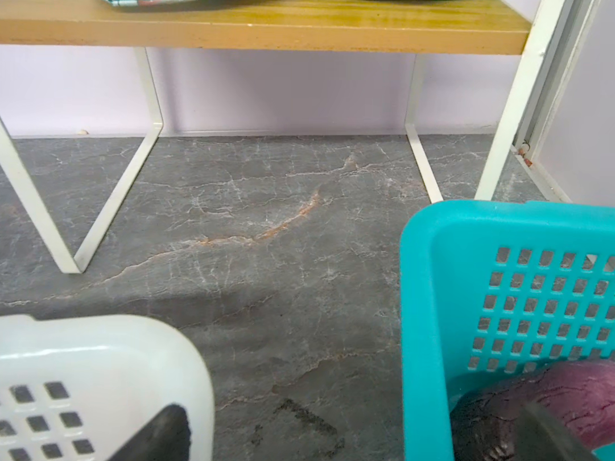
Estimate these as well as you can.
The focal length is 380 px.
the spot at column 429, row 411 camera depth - 11.2 cm
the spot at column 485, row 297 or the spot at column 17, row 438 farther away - The spot at column 485, row 297
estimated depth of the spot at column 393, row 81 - 41.5 cm
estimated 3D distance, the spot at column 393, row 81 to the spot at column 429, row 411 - 37.3 cm
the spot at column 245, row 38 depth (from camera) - 18.5 cm
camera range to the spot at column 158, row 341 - 13.2 cm
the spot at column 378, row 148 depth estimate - 40.4 cm
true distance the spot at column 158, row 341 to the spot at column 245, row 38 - 13.3 cm
